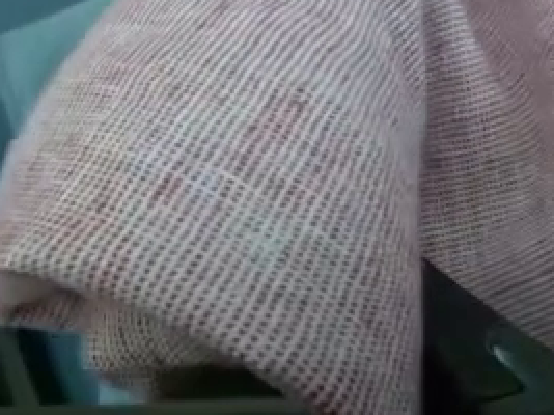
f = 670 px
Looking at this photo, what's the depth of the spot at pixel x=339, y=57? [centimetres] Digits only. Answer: 8.6
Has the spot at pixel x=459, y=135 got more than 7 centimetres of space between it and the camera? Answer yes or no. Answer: Yes.
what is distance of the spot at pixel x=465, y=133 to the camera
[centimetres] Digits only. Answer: 11.5
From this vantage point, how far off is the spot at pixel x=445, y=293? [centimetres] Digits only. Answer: 8.3
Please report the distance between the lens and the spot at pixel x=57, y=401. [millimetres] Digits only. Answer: 209
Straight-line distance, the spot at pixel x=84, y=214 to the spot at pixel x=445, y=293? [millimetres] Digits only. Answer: 44
